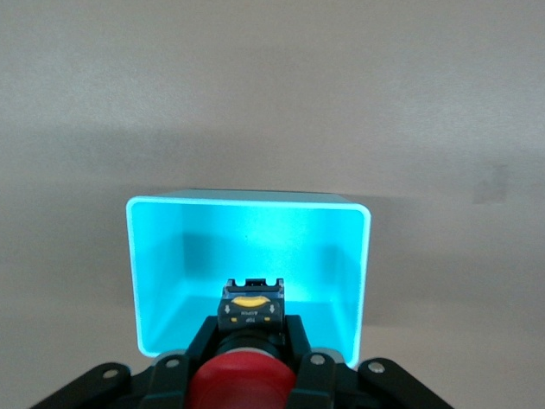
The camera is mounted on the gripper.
[request] How far is point (x=279, y=94) from where the picture was taken, in meters?
[reply] 0.248 m
[request] What's the distance to point (x=125, y=141) from the camera position, in meters?
[reply] 0.264 m
[request] If you measured straight from point (x=372, y=226) to point (x=453, y=194) with a ruler, what would you get, in meters?
[reply] 0.066 m
[request] What distance separates point (x=463, y=315) from the camera, in meters?
[reply] 0.276 m
[request] Quick one: depth of point (x=453, y=194), in meters?
[reply] 0.255 m
[request] What distance separates point (x=372, y=226) from the camera, in meters?
[reply] 0.265 m
